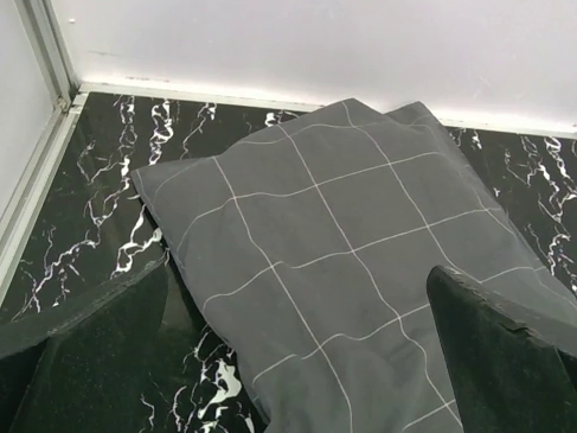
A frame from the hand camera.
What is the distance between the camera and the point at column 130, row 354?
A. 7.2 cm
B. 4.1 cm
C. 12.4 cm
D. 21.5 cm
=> C. 12.4 cm
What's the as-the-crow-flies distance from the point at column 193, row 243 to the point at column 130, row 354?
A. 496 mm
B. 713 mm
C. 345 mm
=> C. 345 mm
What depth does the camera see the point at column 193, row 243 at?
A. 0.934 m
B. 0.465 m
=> B. 0.465 m
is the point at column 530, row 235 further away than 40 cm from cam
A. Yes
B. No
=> A. Yes
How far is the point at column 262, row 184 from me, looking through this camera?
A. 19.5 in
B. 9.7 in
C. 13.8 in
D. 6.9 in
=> A. 19.5 in
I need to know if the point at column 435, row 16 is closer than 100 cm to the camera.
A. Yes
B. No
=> A. Yes
